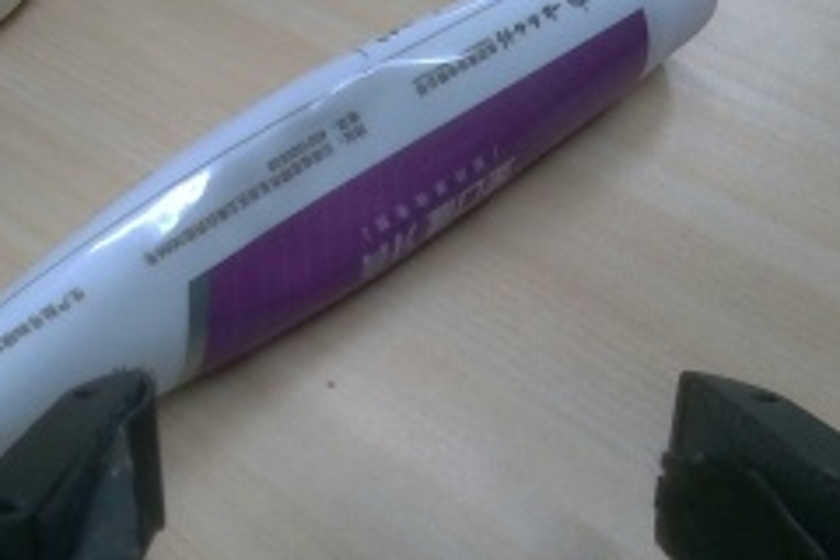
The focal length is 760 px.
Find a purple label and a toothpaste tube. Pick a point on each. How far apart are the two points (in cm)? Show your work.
Purple label: at (334, 246), depth ~ 13.4 cm
Toothpaste tube: at (334, 176), depth ~ 13.2 cm
Gap across the image ~ 1.2 cm
Depth gap = 13.4 - 13.2 = 0.2 cm
Total distance = sqrt(gap across the image**2 + depth gap**2) = sqrt(1.2**2 + 0.2**2) = 1.2 cm
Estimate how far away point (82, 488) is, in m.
0.073
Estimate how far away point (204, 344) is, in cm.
12.9
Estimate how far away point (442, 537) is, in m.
0.129
